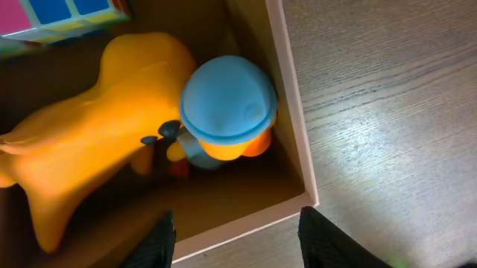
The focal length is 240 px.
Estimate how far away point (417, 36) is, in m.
0.226
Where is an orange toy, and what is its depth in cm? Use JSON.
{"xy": [67, 148], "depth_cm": 13.4}
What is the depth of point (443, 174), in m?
0.289
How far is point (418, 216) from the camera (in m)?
0.303
